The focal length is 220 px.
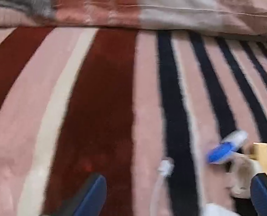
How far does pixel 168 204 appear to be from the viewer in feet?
0.553

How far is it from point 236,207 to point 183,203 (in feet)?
0.183

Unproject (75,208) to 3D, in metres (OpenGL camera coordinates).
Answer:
(-0.027, -0.043, -0.085)

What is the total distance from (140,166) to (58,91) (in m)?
0.124

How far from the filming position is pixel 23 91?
226 mm

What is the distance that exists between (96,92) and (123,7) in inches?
7.44

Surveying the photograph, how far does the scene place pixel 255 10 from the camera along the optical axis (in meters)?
0.363

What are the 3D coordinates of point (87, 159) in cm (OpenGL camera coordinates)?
(-4.3, -4.5, -18.6)

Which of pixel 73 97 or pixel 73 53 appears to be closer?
pixel 73 97

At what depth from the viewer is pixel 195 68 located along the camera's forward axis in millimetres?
328

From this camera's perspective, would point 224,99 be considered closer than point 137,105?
No

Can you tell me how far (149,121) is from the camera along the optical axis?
23.0 centimetres

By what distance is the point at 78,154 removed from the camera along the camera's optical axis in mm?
188

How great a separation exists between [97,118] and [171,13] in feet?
0.836

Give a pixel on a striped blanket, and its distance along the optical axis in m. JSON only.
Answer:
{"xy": [95, 105], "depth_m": 0.232}

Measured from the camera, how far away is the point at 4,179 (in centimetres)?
15.6

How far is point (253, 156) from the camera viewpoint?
18.4 cm

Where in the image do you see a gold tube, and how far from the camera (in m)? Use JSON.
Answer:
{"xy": [262, 154], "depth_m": 0.181}

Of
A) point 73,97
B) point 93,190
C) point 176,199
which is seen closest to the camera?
point 93,190
